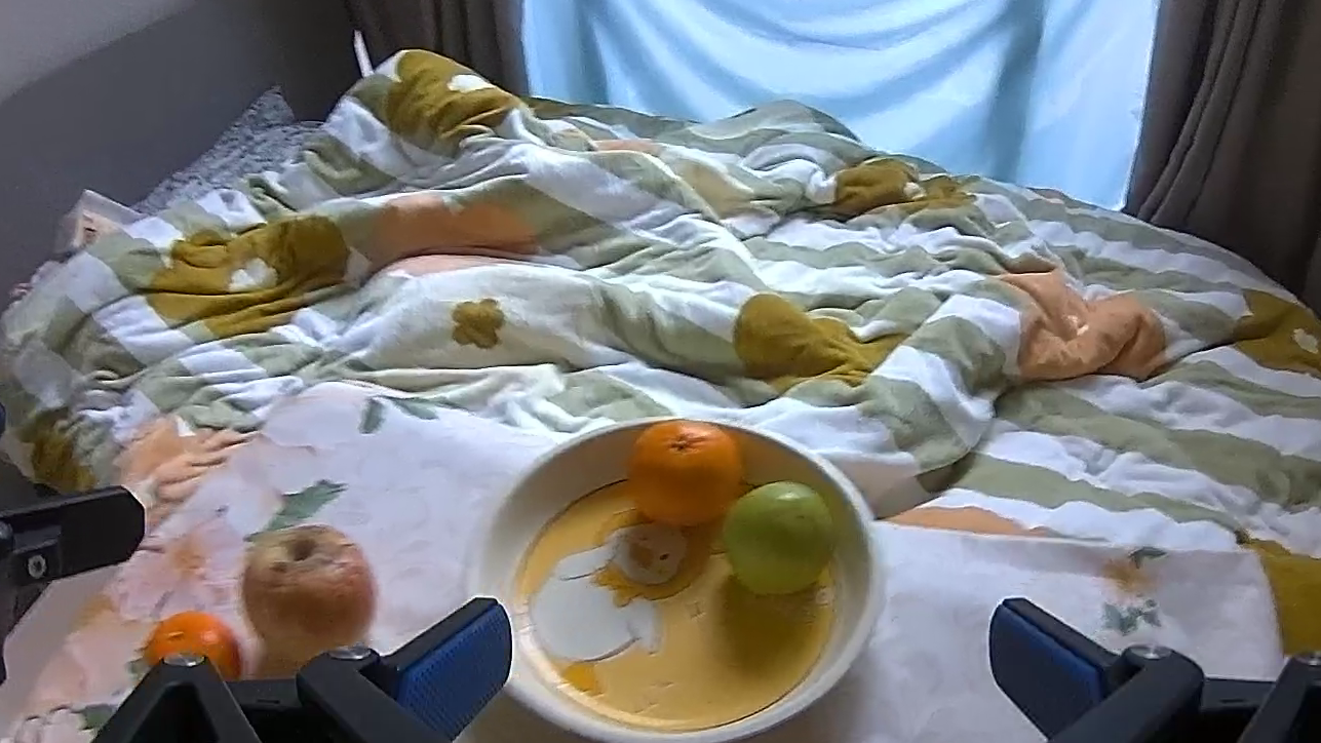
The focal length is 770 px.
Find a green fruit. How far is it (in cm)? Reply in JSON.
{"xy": [776, 533], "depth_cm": 34.8}
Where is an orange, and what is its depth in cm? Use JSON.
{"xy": [685, 473], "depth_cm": 37.9}
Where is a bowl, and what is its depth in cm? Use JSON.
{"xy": [593, 459], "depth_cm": 41.7}
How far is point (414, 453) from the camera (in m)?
0.453
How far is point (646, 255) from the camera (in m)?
0.954
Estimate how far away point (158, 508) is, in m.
0.658
